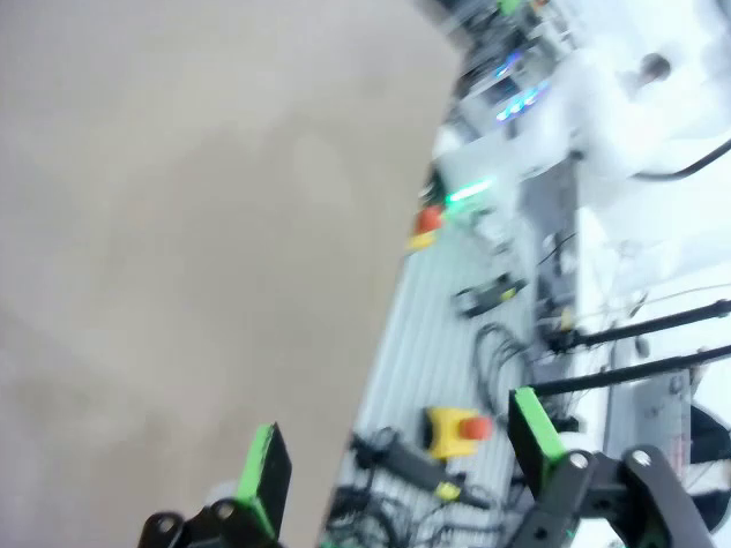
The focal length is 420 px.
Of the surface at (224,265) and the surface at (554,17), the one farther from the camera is the surface at (554,17).
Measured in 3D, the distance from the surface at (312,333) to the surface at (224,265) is 0.109 m.
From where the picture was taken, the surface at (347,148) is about 0.495 m away.
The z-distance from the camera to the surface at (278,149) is 0.428 m.
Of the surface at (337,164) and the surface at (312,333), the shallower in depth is the surface at (312,333).
